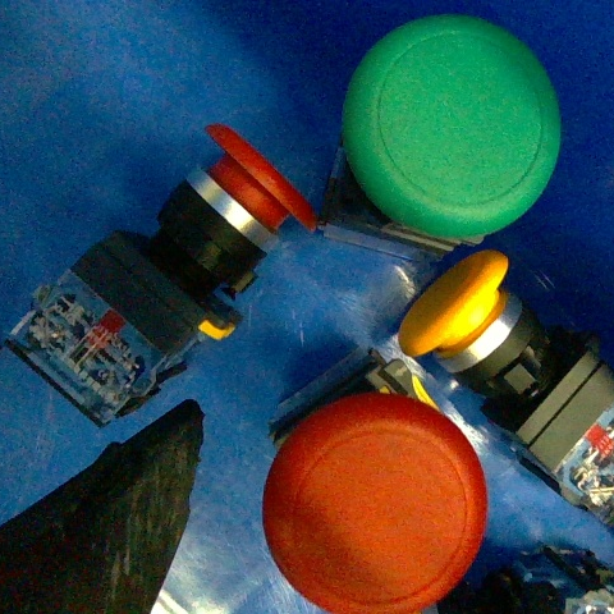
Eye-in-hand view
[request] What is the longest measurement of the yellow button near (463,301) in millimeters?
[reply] 35
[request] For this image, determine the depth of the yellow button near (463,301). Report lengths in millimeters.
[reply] 126
